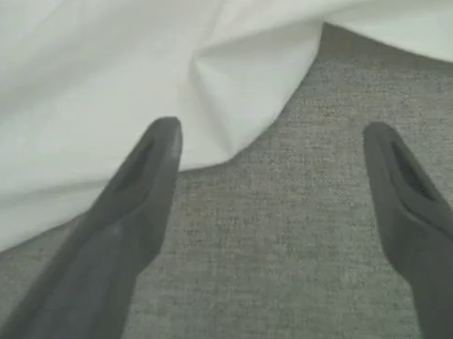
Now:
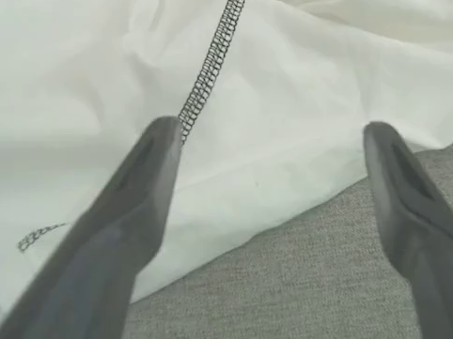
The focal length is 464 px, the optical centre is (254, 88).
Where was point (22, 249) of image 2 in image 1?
hidden
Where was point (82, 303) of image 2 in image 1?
on the gripper
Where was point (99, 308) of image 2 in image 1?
on the gripper
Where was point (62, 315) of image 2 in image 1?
on the gripper
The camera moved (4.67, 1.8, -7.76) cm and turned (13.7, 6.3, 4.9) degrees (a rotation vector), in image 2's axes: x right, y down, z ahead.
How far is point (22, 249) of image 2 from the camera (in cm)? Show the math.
In image 1: hidden, so can't triangulate
Depth by eye ≈ 18.9 cm
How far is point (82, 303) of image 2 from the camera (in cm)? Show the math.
In image 1: it moves with the camera, so can't triangulate
Depth by eye ≈ 6.8 cm
